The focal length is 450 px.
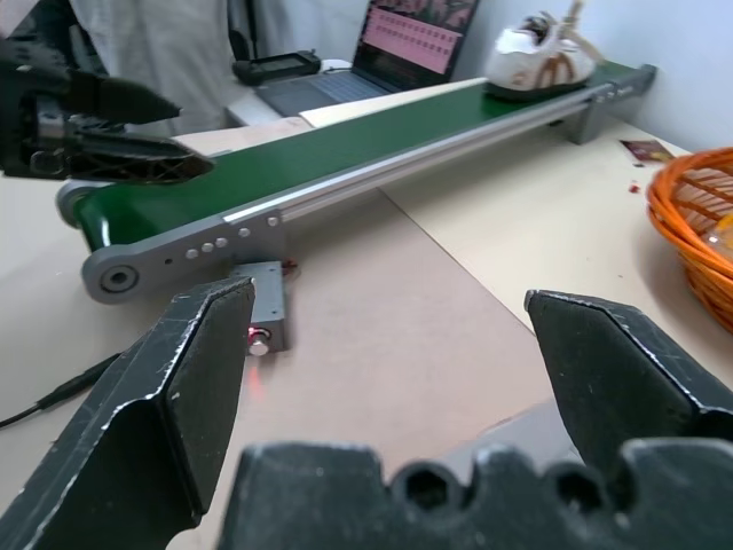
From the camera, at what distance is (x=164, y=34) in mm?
999

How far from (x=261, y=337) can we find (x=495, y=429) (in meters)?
0.154

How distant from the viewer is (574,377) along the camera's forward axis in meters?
0.086

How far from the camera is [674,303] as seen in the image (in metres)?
0.354

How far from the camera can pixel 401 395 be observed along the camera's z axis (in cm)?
28.7

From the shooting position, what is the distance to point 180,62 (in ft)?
3.426

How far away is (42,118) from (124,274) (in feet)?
0.309

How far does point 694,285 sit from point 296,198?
0.318 meters

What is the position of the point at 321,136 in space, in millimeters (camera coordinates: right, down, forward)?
(-38, -122, 410)

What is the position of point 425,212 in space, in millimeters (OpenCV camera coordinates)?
(61, -58, 444)

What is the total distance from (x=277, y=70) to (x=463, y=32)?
0.446 m

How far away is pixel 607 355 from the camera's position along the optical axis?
7.5cm

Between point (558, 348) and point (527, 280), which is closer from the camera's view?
point (558, 348)

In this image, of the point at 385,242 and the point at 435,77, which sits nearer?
the point at 385,242

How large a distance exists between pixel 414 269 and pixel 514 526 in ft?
1.114

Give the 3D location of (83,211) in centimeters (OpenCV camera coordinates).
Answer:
(-19.2, -4.1, 30.6)

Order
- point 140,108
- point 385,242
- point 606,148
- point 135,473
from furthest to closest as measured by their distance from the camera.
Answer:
point 606,148 > point 385,242 > point 140,108 > point 135,473

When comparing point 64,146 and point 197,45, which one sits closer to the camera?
point 64,146

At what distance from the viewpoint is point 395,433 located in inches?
10.53

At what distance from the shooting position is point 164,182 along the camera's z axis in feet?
0.977

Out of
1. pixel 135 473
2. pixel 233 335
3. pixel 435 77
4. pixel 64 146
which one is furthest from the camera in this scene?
pixel 435 77

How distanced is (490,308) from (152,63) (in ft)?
3.385

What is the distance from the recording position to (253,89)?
983 mm
